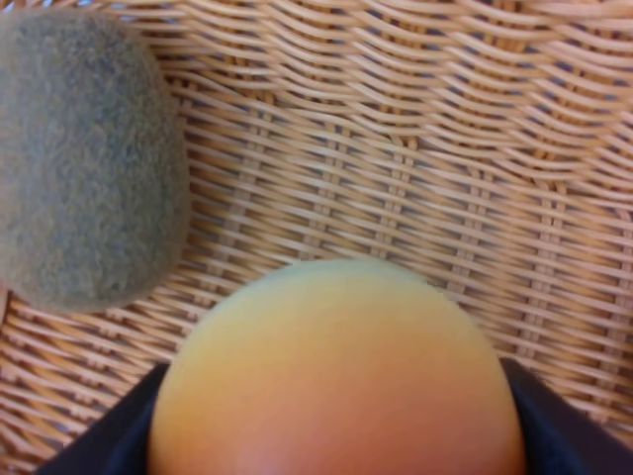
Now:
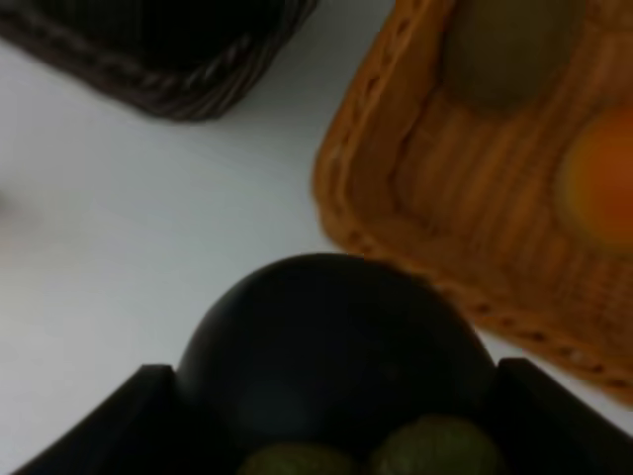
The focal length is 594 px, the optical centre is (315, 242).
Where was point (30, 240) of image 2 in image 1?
out of view
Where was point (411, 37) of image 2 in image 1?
out of view
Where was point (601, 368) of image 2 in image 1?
out of view
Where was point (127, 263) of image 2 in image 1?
out of view
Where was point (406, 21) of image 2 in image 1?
out of view
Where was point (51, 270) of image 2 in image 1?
out of view
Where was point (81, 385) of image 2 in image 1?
out of view
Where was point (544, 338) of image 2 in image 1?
out of view
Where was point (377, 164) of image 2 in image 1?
out of view
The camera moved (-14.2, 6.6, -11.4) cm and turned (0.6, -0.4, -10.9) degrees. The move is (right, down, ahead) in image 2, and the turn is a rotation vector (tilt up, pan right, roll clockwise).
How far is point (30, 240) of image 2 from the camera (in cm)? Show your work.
In image 1: out of view, so can't triangulate
Depth by eye ≈ 30.9 cm
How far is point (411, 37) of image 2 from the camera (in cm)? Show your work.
In image 1: out of view, so can't triangulate
Depth by eye ≈ 24.3 cm
